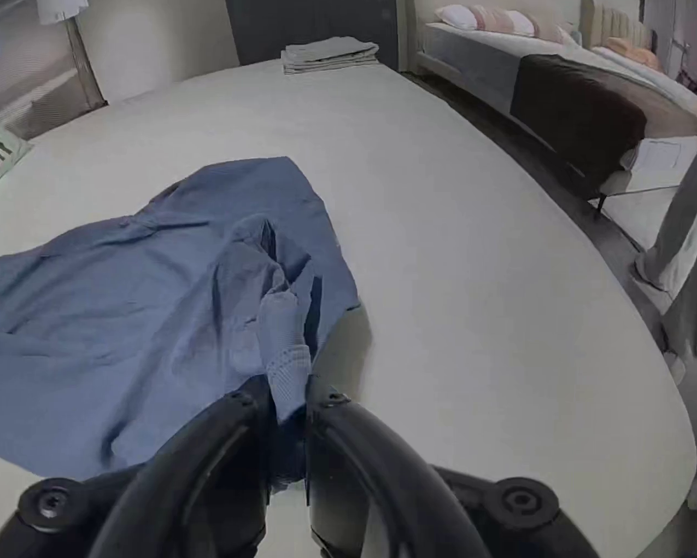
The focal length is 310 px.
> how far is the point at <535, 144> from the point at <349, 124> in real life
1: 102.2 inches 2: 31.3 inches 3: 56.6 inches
3
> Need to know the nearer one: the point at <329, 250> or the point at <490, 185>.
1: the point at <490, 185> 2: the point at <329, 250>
2
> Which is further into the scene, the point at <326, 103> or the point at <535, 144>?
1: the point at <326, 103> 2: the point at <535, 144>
2
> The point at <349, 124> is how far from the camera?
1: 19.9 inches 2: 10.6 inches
1
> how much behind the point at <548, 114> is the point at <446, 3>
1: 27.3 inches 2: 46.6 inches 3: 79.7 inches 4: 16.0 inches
1
